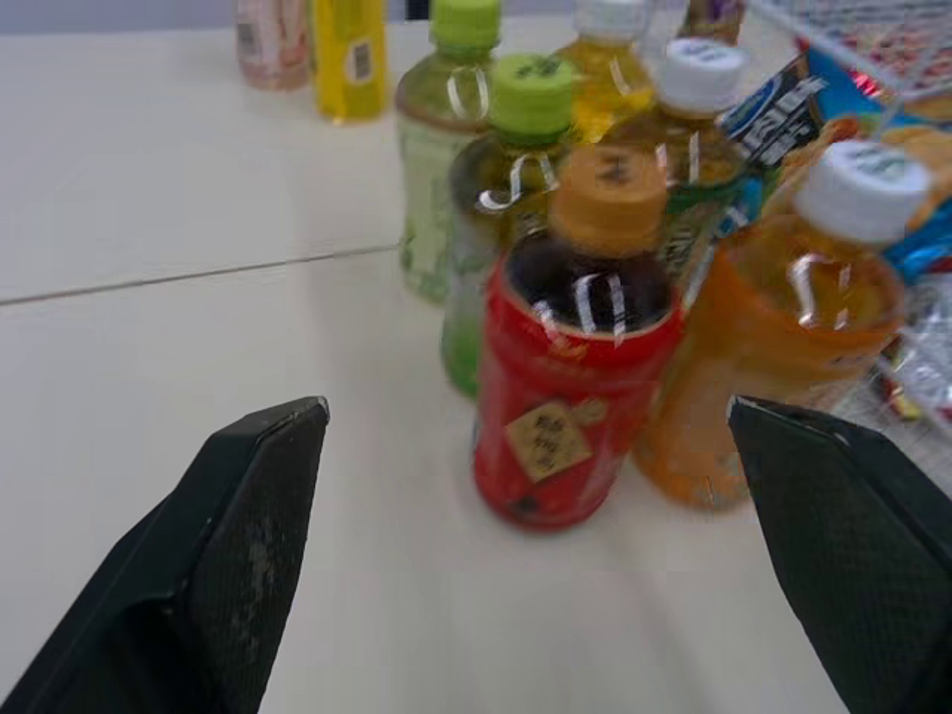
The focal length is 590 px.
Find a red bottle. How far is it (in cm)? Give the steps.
Pixel: (583, 319)
Edge pixels: (487, 330), (673, 346)
Size in pixels = sqrt((673 - 487)^2 + (346 - 330)^2) = 187 px
True size ≈ 5.7 cm
Distance from the camera = focal length * true size / size in pixels = 590 * 5.7 / 187 = 18.0 cm
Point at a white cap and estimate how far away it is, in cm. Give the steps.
Pixel: (864, 189)
Edge pixels: (816, 165), (910, 218)
Size in pixels = sqrt((910 - 816)^2 + (218 - 165)^2) = 108 px
True size ≈ 2.9 cm
Distance from the camera = focal length * true size / size in pixels = 590 * 2.9 / 108 = 15.8 cm
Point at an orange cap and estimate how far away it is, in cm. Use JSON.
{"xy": [610, 200], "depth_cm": 15.1}
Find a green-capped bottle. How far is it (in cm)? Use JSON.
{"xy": [503, 174], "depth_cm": 21.3}
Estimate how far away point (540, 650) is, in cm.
21.1
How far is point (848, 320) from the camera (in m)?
0.174
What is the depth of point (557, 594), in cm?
22.5
